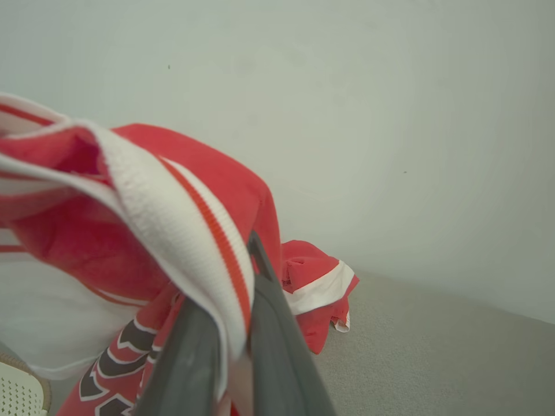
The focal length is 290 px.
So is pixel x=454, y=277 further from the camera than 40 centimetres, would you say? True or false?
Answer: true
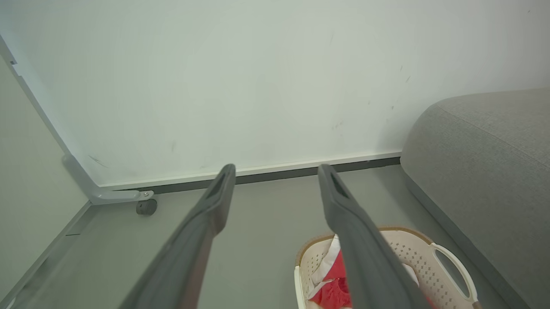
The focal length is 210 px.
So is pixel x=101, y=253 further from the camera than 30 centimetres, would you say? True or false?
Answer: true
